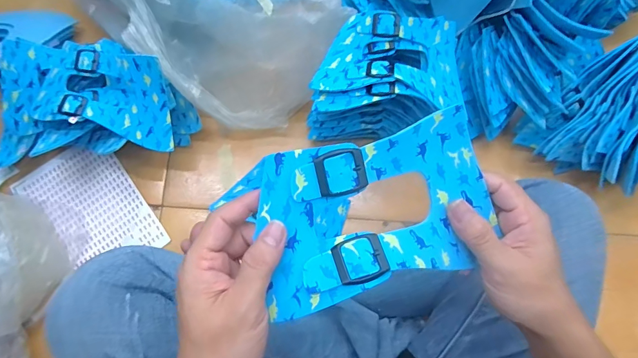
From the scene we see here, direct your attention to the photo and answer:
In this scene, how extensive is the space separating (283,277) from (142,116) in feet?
1.192

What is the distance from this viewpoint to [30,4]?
0.652m

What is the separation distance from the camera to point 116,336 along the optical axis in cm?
32.1

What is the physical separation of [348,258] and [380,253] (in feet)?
0.068

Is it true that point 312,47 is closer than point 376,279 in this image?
No

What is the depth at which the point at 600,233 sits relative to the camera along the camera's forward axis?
403 mm

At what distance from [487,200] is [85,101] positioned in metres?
0.480

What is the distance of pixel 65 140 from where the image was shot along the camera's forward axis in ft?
1.686

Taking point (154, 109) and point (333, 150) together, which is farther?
point (154, 109)

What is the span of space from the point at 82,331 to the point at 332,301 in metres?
0.219

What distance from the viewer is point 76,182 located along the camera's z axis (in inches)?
22.94

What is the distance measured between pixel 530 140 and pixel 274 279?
1.621 ft

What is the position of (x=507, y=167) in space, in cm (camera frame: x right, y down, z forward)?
(29.0, -1.7, 60.4)

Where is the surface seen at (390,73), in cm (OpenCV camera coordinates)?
(8.2, -12.0, 44.9)

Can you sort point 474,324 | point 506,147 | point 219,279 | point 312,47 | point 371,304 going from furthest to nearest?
point 506,147 > point 312,47 > point 371,304 > point 474,324 > point 219,279

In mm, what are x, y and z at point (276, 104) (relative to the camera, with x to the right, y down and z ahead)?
(-63, -111, 589)

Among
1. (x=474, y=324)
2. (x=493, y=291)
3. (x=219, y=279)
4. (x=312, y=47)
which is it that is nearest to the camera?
(x=219, y=279)

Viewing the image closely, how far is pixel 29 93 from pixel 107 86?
0.329 ft

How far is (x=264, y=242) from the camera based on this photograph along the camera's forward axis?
249mm

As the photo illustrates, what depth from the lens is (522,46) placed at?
511 mm

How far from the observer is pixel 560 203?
405 millimetres

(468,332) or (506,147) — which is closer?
(468,332)

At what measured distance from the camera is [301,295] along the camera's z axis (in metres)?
0.257
